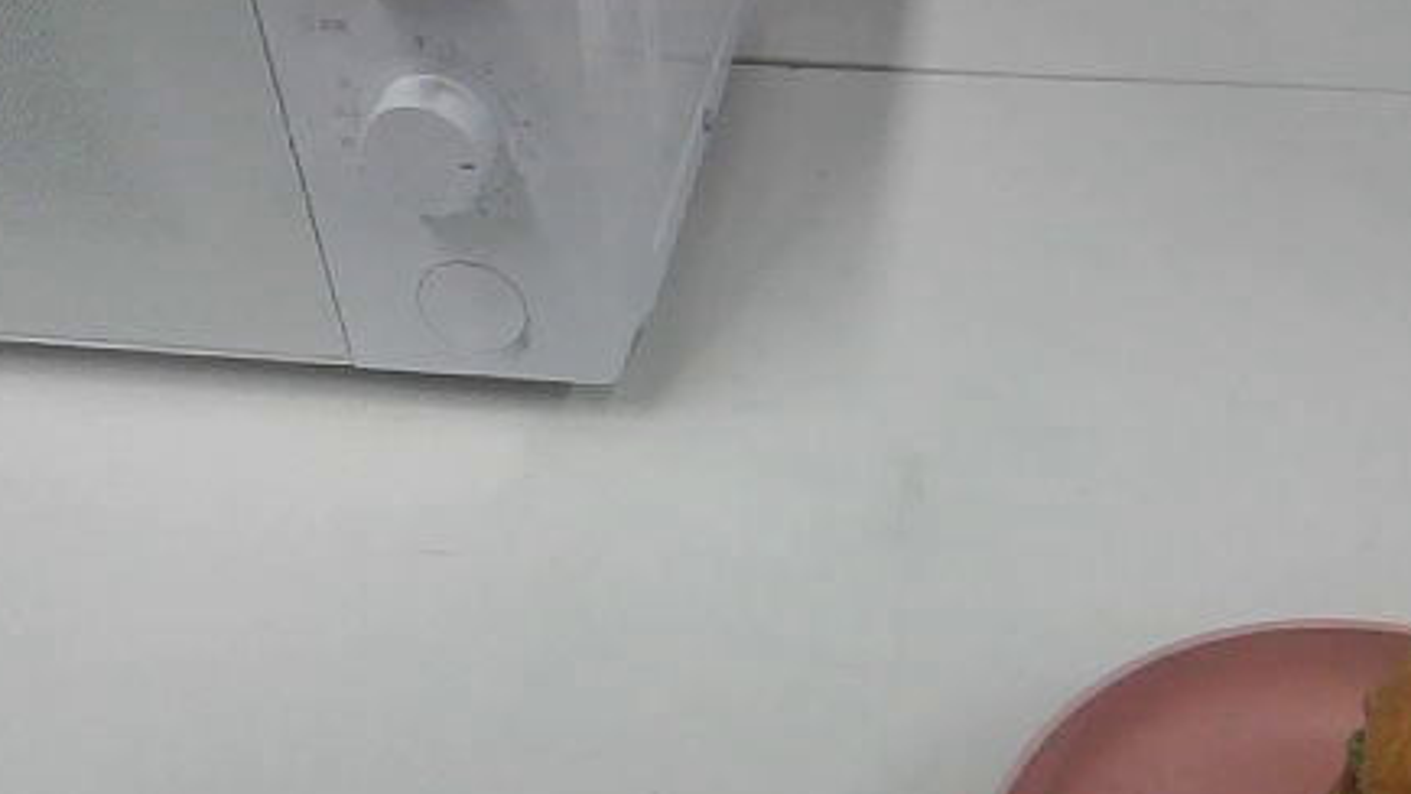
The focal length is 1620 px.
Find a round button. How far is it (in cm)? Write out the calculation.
Pixel: (469, 301)
Edges: (432, 266), (512, 347)
Size in pixels = √((512 − 432)² + (347 − 266)²) = 114 px
True size ≈ 3.5 cm
Distance = focal length × true size ÷ size in pixels = 1620 × 3.5 ÷ 114 = 49.7 cm
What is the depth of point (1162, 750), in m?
0.427
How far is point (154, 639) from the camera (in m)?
0.481
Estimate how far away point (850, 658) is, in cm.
46.6
